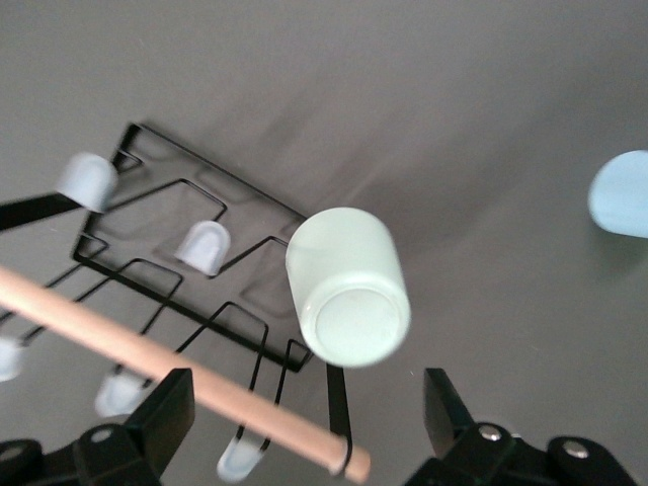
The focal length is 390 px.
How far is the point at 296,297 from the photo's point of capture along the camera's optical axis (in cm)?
20.8

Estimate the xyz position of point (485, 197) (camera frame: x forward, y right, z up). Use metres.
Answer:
(0.348, 0.141, 0.041)

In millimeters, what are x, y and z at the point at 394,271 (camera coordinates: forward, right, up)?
(208, 36, -14)

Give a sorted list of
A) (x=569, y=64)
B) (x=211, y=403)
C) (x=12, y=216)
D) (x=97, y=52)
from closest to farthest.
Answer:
(x=211, y=403) < (x=12, y=216) < (x=97, y=52) < (x=569, y=64)

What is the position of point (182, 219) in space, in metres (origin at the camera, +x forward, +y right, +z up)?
(0.337, -0.124, 0.022)

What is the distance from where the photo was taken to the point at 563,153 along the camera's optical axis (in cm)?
34.2

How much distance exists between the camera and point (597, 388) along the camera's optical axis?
0.405 metres

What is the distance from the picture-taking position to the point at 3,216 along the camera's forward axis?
0.696ft

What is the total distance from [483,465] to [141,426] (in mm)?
94

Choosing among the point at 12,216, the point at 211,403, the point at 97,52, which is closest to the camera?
the point at 211,403

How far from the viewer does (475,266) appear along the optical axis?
36.3 cm

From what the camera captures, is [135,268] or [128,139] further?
[135,268]

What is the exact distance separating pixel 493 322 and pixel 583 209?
133mm

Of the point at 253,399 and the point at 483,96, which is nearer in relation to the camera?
the point at 253,399

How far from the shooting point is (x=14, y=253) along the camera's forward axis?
336mm

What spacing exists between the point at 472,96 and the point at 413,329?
21.5 cm

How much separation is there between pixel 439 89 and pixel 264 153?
0.155m

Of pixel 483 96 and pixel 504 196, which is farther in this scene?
pixel 504 196

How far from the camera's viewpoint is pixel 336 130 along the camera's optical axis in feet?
1.070

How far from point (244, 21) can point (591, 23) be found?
0.281 metres

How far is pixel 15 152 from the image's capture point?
316 mm

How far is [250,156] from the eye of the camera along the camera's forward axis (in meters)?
0.328

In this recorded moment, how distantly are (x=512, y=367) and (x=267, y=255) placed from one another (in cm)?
26.9
